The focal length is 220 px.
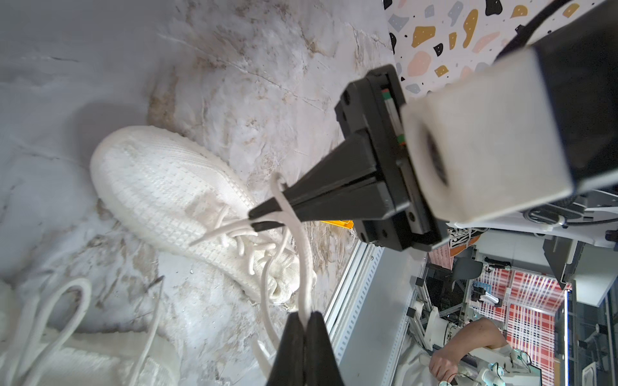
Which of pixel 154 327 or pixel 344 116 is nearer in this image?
pixel 344 116

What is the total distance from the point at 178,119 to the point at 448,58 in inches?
24.22

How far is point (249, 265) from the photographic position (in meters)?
0.215

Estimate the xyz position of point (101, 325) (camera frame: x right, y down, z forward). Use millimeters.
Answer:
(-164, 93, 173)

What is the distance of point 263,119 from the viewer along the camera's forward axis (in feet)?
0.874

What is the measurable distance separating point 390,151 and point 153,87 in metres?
0.198

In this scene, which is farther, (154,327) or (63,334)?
(154,327)

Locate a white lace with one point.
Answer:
(303, 261)

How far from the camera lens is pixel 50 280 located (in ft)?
0.497

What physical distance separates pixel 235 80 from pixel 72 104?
13.4 centimetres

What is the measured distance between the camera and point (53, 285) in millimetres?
153

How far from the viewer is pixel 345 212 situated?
0.408ft

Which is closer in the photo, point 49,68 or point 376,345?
point 49,68

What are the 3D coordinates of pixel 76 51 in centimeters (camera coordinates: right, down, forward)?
(-15.9, -9.8, 15.1)

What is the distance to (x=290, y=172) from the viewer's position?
0.307 metres

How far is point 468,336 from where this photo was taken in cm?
78.9

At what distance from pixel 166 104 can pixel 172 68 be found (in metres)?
0.031

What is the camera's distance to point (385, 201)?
11.3 cm
